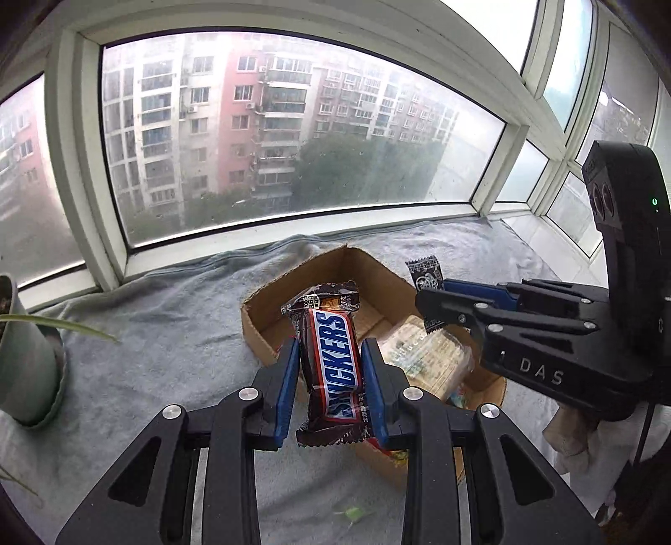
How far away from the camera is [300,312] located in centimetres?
12.1

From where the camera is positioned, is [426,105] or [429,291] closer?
[429,291]

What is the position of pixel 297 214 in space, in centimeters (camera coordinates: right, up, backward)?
(-5.4, 10.6, -41.3)

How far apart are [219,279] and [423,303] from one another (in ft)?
0.852

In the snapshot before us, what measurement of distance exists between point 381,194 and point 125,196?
43.6 cm

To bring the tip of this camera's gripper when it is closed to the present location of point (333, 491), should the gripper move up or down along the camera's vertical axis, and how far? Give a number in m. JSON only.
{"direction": "down", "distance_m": 0.155}

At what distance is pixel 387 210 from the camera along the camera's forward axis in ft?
1.650

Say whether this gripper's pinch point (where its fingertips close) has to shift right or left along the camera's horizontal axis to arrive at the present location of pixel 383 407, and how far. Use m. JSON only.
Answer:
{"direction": "right", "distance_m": 0.017}

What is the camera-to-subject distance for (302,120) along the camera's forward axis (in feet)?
0.980

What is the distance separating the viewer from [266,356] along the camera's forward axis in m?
0.220

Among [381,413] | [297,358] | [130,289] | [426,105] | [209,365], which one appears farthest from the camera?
[426,105]

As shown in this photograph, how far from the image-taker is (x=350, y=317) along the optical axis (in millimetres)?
120

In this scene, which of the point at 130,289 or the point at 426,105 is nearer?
the point at 130,289

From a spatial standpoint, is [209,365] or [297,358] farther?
[209,365]

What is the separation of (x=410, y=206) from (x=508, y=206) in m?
0.616

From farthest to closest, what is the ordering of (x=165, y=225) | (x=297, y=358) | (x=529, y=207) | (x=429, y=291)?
(x=529, y=207)
(x=165, y=225)
(x=429, y=291)
(x=297, y=358)

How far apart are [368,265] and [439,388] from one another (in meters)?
0.172

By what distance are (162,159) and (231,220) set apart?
0.142 meters

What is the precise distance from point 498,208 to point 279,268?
2.709 ft

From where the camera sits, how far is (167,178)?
258 millimetres

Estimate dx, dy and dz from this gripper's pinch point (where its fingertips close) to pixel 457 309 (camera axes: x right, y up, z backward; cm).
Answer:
(7.1, 1.8, 0.0)

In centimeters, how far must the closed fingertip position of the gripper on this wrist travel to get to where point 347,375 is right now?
2.8

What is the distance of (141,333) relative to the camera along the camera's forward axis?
0.234m

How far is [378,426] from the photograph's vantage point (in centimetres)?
7.0

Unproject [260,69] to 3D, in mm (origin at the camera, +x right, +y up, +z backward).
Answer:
(-82, 243, -218)

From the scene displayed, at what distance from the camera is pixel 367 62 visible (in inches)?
10.35

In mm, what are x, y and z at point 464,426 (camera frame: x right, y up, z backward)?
(41, -45, -61)
